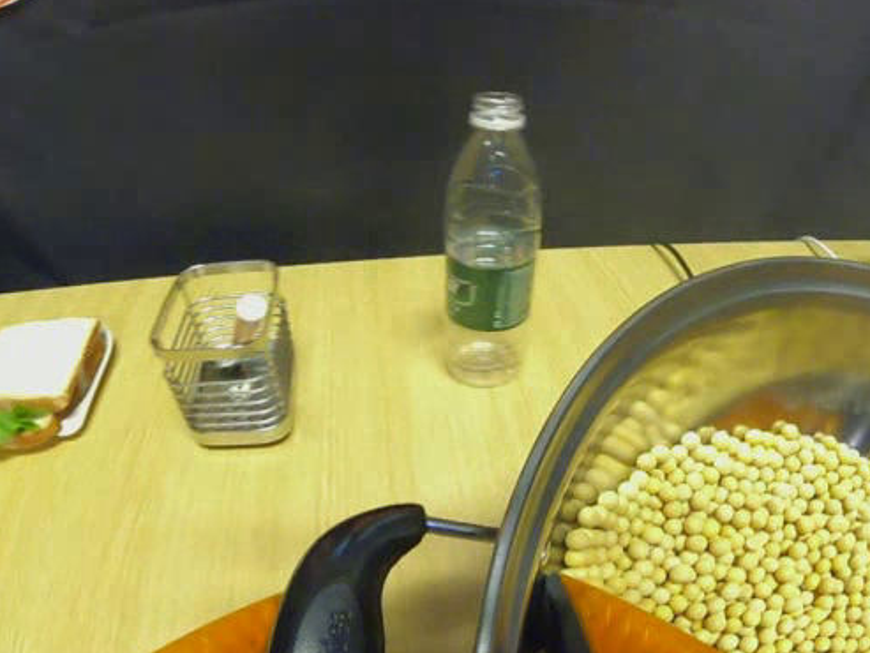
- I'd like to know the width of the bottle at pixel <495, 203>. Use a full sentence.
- The bottle at pixel <495, 203> has a width of 5.9 centimeters.
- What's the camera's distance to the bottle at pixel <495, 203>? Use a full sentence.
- The camera is separated from the bottle at pixel <495, 203> by 32.5 centimeters.
